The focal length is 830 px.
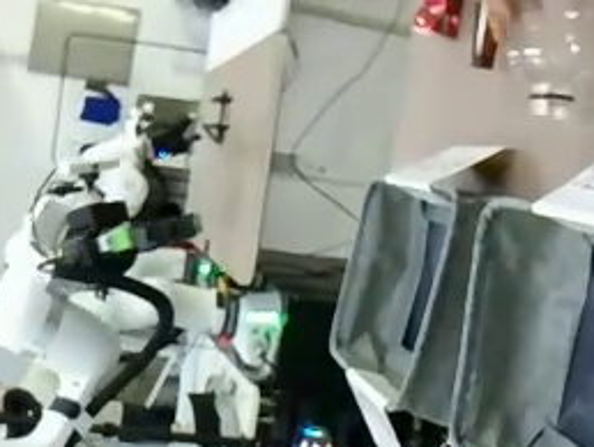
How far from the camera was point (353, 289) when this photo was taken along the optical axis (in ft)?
3.376

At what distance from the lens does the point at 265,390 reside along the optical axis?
2103 millimetres

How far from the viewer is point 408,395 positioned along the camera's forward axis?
2.468 ft

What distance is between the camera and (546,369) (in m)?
0.705

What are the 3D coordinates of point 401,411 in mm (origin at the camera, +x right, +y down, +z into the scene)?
(108, 186, 831)

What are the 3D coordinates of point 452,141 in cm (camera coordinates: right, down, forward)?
(18.8, -9.9, 100.4)

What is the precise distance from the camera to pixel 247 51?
2.262 metres

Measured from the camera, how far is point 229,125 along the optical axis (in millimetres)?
2378

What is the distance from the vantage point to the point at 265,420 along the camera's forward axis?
7.000 feet

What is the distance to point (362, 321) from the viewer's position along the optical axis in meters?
1.027

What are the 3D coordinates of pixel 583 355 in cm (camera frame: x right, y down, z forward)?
(24.1, 10.6, 67.1)

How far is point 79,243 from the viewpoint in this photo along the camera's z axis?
972 mm
